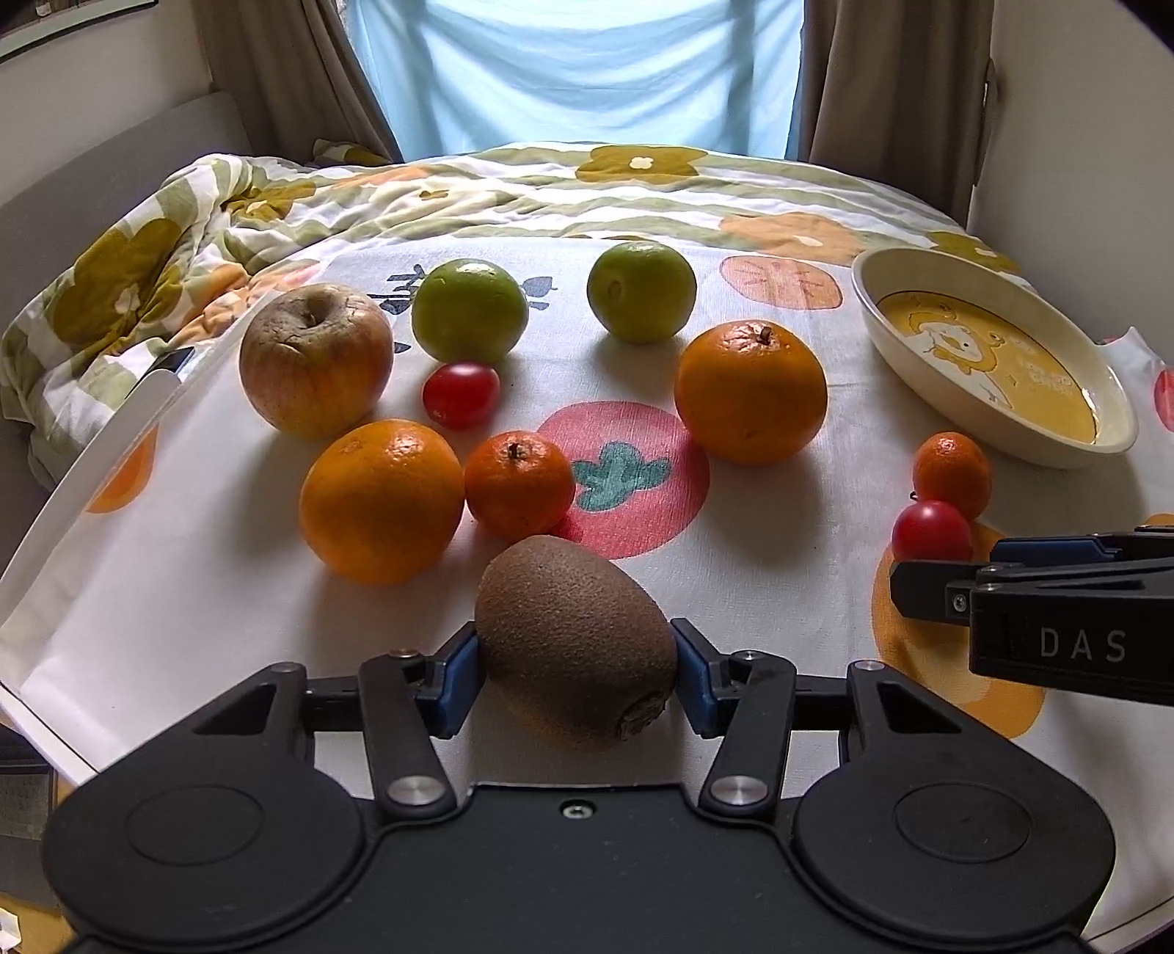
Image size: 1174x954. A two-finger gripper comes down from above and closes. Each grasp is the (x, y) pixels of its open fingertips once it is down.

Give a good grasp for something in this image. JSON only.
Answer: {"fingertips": [[648, 426], [829, 384]]}

